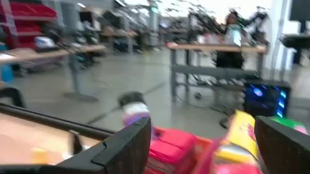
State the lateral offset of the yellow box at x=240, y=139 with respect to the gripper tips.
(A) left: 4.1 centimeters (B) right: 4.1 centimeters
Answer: (B)
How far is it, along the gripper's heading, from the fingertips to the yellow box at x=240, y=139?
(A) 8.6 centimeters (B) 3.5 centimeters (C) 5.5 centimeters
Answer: (C)
